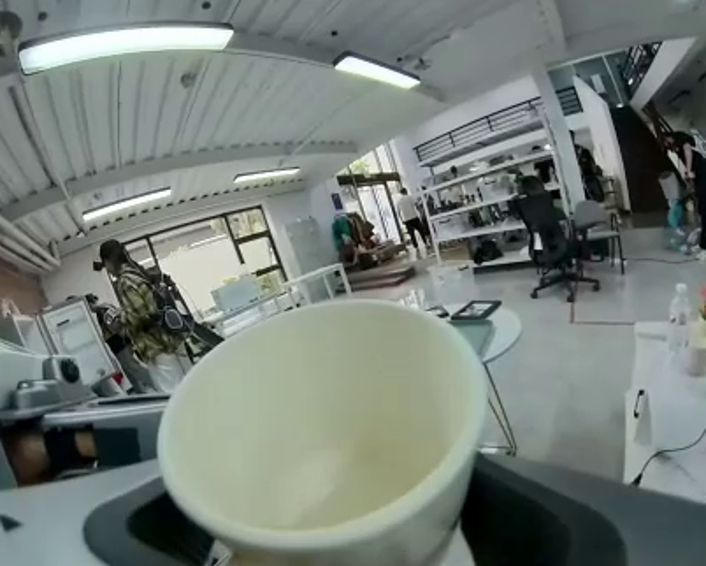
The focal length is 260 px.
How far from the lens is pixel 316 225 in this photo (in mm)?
6162

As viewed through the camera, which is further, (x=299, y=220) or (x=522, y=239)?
(x=299, y=220)

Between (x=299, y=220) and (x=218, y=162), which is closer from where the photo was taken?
(x=218, y=162)

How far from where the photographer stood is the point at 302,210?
6.01 meters

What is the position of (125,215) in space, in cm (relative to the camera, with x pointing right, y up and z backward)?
(-391.5, 132.9, -375.1)

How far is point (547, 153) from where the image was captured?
287.5 cm

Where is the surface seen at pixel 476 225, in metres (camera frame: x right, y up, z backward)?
(1.926, 0.923, -4.016)

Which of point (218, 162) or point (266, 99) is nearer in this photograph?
point (266, 99)

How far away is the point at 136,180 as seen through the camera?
104.41 inches

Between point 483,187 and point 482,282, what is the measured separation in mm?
1354

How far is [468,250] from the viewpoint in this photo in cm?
388.6

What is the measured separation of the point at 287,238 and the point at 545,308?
16.023 feet

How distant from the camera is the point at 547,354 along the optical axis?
150.0cm

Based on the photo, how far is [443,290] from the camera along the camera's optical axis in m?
3.63

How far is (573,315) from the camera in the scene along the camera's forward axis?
1.81m

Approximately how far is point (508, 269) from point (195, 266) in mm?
5459

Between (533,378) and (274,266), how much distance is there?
17.401 feet

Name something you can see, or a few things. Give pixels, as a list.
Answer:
- cream cup (329, 442)
